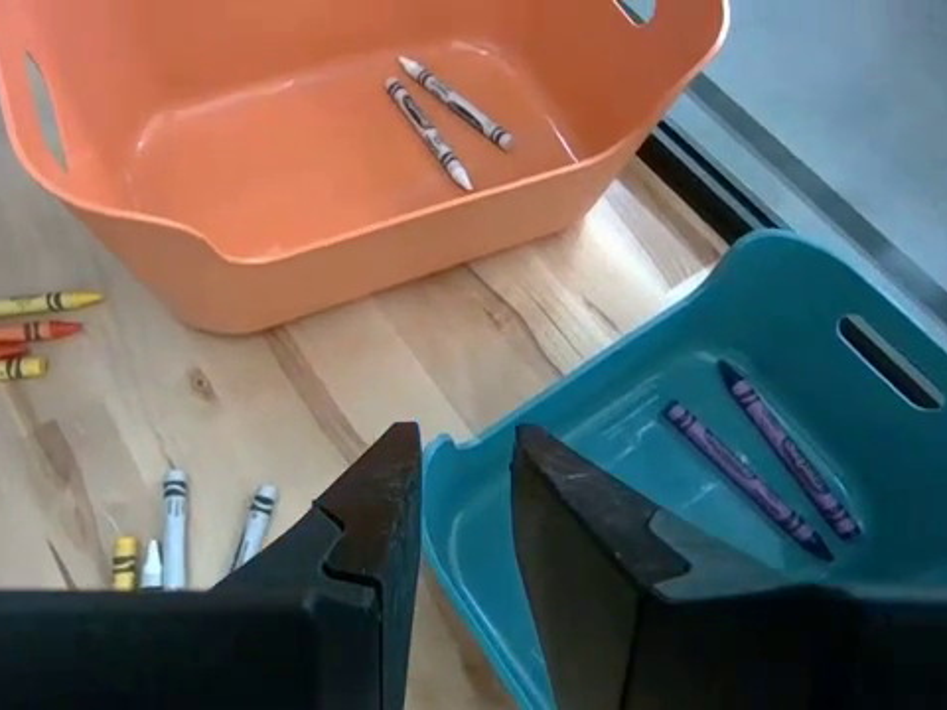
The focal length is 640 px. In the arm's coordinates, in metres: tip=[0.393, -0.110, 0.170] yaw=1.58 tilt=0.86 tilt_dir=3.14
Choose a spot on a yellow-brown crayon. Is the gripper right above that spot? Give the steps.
Yellow-brown crayon: pixel (125, 545)
Where the gripper would land: (447, 567)
Gap right in the image: about -0.126 m
Gap up in the image: about 0.018 m
Image right, in the arm's axes = (cos(yaw), sin(yaw)) = (cos(1.58), sin(1.58)) = (-0.009, 1.000)
Image up, in the arm's axes = (-sin(yaw), cos(yaw)) = (-1.000, -0.009)
Move = gap right * image right + gap up * image up = -0.126 * (-0.009, 1.000) + 0.018 * (-1.000, -0.009) = (-0.017, -0.126) m
New position = tip + move = (0.393, -0.110) + (-0.017, -0.126) = (0.376, -0.236) m
Distance to move = sqrt((-0.017)^2 + (-0.126)^2) = 0.127 m
Lined up (within 0.02 m)? 0.127 >= 0.02, so no
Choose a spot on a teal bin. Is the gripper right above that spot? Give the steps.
Teal bin: pixel (926, 456)
Where the gripper would land: (447, 567)
Gap right in the image: about 0.192 m
Gap up in the image: about 0.049 m
Image right, in the arm's axes = (cos(yaw), sin(yaw)) = (cos(1.58), sin(1.58)) = (-0.009, 1.000)
Image up, in the arm's axes = (-sin(yaw), cos(yaw)) = (-1.000, -0.009)
Move = gap right * image right + gap up * image up = 0.192 * (-0.009, 1.000) + 0.049 * (-1.000, -0.009) = (-0.051, 0.192) m
New position = tip + move = (0.393, -0.110) + (-0.051, 0.192) = (0.342, 0.082) m
Distance to move = sqrt((-0.051)^2 + 0.192^2) = 0.199 m
Lined up (within 0.02 m)? 0.199 >= 0.02, so no
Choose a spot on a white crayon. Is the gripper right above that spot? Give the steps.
White crayon: pixel (413, 115)
Where the gripper would land: (447, 567)
Gap right in the image: about -0.013 m
Gap up in the image: about 0.260 m
Image right, in the arm's axes = (cos(yaw), sin(yaw)) = (cos(1.58), sin(1.58)) = (-0.009, 1.000)
Image up, in the arm's axes = (-sin(yaw), cos(yaw)) = (-1.000, -0.009)
Move = gap right * image right + gap up * image up = -0.013 * (-0.009, 1.000) + 0.260 * (-1.000, -0.009) = (-0.260, -0.015) m
New position = tip + move = (0.393, -0.110) + (-0.260, -0.015) = (0.133, -0.125) m
Distance to move = sqrt((-0.260)^2 + (-0.015)^2) = 0.260 m
Lined up (within 0.02 m)? 0.260 >= 0.02, so no
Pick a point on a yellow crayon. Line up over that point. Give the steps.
Yellow crayon: pixel (58, 302)
Where the gripper would land: (447, 567)
Gap right in the image: about -0.181 m
Gap up in the image: about 0.130 m
Image right, in the arm's axes = (cos(yaw), sin(yaw)) = (cos(1.58), sin(1.58)) = (-0.009, 1.000)
Image up, in the arm's axes = (-sin(yaw), cos(yaw)) = (-1.000, -0.009)
Move = gap right * image right + gap up * image up = -0.181 * (-0.009, 1.000) + 0.130 * (-1.000, -0.009) = (-0.128, -0.182) m
New position = tip + move = (0.393, -0.110) + (-0.128, -0.182) = (0.265, -0.292) m
Distance to move = sqrt((-0.128)^2 + (-0.182)^2) = 0.223 m
Lined up before the move (within 0.02 m)? 0.223 >= 0.02, so no
